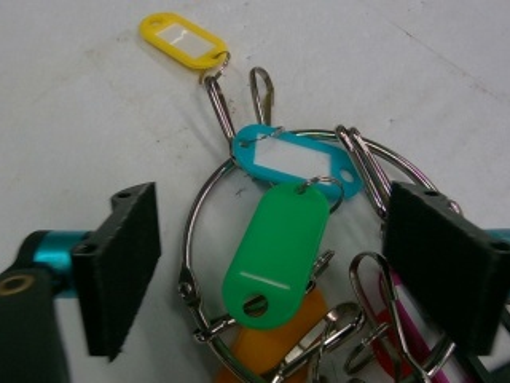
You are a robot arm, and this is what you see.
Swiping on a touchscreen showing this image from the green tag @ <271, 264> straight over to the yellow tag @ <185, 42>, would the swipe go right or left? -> left
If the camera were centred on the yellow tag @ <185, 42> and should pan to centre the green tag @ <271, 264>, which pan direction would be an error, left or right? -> left
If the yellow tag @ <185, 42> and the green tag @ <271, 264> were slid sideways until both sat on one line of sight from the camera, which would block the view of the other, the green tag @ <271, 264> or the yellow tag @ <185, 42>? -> the green tag
